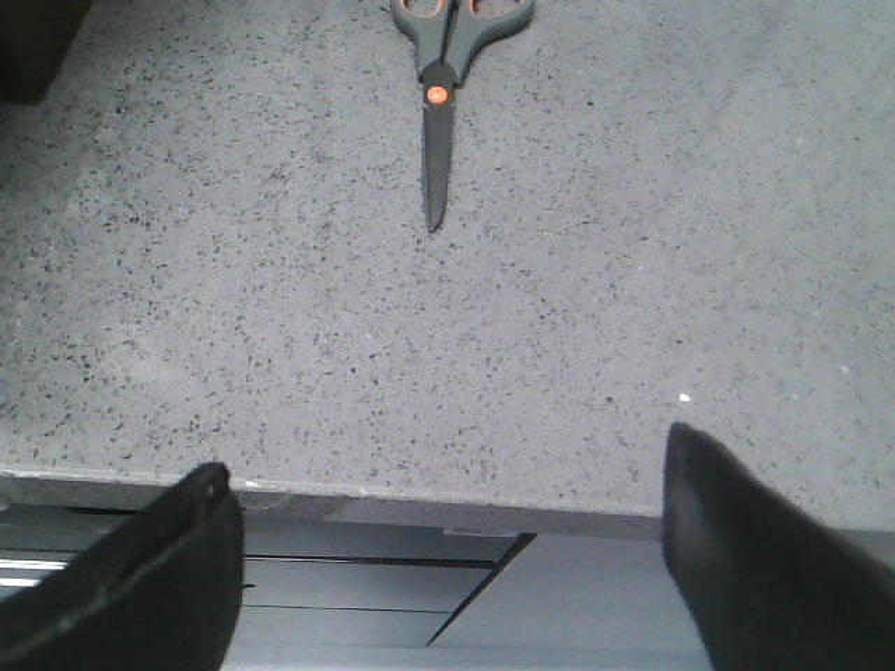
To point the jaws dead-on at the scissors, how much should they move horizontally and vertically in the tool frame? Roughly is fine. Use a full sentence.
To center the scissors on the tool axis, the gripper moves 0 cm to the left and 8 cm up.
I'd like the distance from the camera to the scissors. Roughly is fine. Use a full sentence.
The estimated depth of the scissors from the camera is 37 cm.
